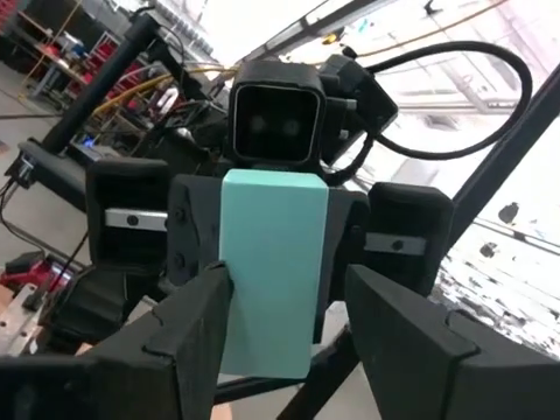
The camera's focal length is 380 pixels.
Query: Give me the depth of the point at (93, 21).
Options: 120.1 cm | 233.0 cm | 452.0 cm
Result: 452.0 cm
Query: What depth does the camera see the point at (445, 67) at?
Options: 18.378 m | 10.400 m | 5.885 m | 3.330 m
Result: 3.330 m
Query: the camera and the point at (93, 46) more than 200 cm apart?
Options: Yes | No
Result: Yes
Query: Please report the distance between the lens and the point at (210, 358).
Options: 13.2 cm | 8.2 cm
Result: 8.2 cm
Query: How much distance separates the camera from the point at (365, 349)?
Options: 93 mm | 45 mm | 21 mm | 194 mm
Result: 93 mm
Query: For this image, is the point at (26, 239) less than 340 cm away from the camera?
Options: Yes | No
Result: Yes
